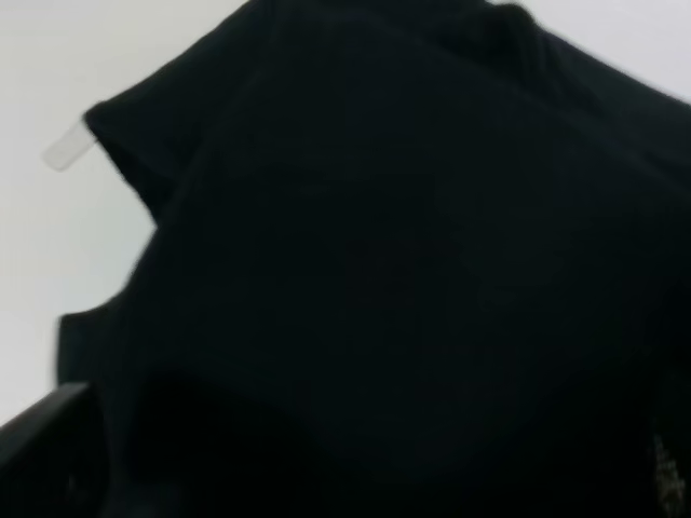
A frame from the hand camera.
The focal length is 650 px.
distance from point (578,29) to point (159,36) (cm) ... 16
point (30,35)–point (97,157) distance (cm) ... 7
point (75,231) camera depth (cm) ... 23
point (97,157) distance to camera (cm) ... 24
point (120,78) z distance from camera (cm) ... 26
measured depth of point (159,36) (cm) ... 26
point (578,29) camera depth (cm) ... 25
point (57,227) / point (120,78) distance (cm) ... 6
